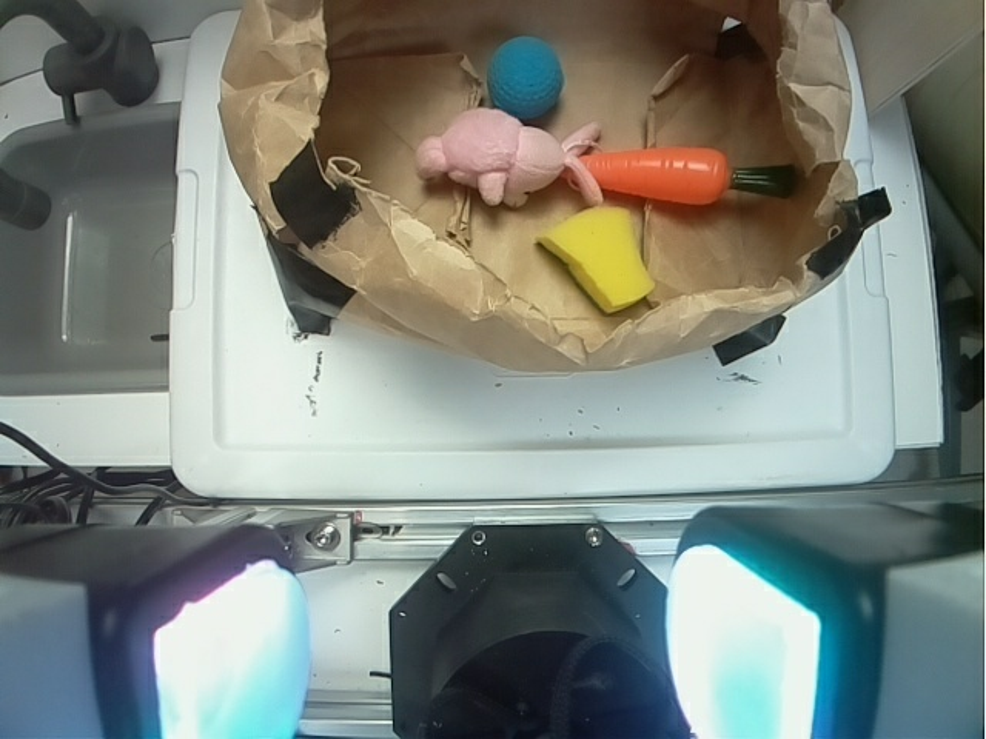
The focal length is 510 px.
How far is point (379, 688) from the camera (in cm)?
28.0
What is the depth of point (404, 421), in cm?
28.4
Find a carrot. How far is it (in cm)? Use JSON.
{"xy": [655, 173], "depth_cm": 26.3}
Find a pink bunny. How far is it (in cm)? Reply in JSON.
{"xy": [493, 154], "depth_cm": 25.4}
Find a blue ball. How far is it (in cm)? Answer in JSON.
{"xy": [524, 79], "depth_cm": 26.1}
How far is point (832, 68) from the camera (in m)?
0.182
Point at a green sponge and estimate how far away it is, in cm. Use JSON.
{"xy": [601, 254], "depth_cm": 26.3}
